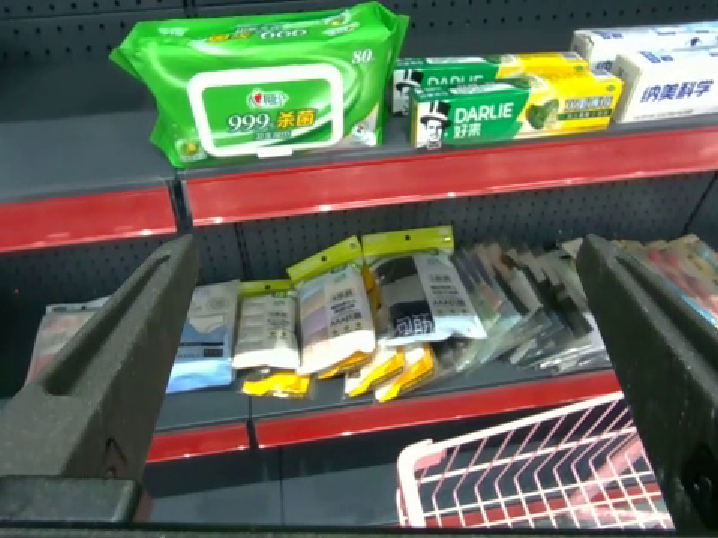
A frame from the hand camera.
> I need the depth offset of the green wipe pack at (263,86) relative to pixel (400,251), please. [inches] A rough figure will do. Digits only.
-20
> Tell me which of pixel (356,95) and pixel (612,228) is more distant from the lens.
pixel (612,228)
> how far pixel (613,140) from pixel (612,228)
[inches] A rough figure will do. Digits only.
24
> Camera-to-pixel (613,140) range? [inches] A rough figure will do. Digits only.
18
